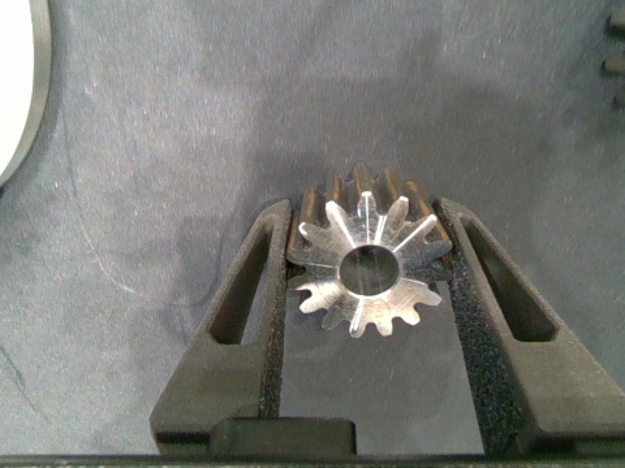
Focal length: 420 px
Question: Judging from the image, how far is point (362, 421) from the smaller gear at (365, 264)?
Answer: Around 3.6 inches, point to point.

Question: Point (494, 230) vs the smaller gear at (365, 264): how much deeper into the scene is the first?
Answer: 0.9 inches more distance.

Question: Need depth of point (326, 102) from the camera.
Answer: About 4.4 inches from the camera.

